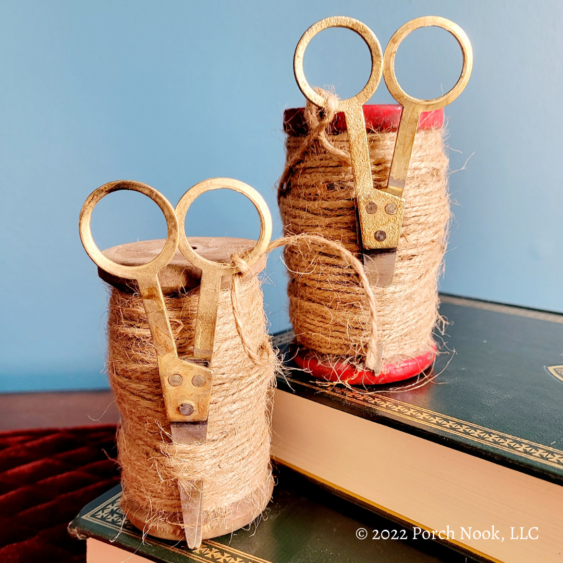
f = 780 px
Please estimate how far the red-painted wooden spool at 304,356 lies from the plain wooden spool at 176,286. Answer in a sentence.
A straight line from the red-painted wooden spool at 304,356 to the plain wooden spool at 176,286 would be 11.5 cm long.

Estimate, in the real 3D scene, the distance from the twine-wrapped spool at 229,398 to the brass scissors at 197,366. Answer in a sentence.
Between the twine-wrapped spool at 229,398 and the brass scissors at 197,366, the distance is 2.7 cm.

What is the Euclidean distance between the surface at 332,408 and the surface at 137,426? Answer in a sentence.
The direct distance between the surface at 332,408 and the surface at 137,426 works out to 9.7 cm.

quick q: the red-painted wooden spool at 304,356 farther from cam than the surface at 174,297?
Yes

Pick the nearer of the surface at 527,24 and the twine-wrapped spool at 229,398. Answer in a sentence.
Of the twine-wrapped spool at 229,398 and the surface at 527,24, the one nearer the lens is the twine-wrapped spool at 229,398.

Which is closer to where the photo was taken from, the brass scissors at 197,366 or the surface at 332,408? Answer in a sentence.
Of the brass scissors at 197,366 and the surface at 332,408, the lower depth value goes to the brass scissors at 197,366.

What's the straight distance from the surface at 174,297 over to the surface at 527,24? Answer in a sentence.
Measured point to point, the surface at 174,297 and the surface at 527,24 are 33.2 cm apart.

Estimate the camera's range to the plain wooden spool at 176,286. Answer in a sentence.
Seen from the camera, the plain wooden spool at 176,286 lies at a depth of 31.5 cm.

